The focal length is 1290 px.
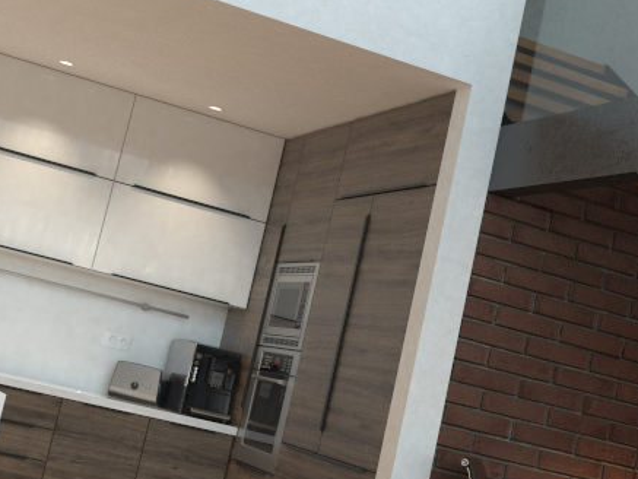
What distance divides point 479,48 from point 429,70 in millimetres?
242

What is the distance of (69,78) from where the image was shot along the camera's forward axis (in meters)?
6.59

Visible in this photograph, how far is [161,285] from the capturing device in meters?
6.75

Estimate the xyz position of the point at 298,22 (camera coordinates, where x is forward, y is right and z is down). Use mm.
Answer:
(4837, -77, -817)

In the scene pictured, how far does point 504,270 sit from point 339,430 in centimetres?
98

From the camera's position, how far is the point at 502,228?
16.9 feet

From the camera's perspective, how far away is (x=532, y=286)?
17.0 feet

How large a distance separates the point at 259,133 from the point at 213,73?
3.65 ft

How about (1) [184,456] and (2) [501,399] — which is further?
(1) [184,456]

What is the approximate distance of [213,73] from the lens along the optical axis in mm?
5893

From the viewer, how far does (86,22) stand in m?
5.47

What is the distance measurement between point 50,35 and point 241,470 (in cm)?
229

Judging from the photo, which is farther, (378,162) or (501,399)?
(378,162)

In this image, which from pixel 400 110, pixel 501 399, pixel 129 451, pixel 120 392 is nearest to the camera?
pixel 501 399

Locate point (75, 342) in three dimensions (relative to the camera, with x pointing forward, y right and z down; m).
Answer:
(6.89, -1.30, 0.55)

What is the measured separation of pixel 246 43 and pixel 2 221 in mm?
1910

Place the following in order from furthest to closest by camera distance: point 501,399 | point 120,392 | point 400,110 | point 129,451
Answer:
point 120,392, point 129,451, point 400,110, point 501,399

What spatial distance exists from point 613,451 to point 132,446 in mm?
2372

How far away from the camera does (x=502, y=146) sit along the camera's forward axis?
509 centimetres

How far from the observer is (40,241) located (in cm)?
652

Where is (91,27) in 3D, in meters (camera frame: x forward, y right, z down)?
(5.53, -0.99, -0.92)

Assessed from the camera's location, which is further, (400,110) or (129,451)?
(129,451)

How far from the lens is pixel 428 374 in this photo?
499 cm
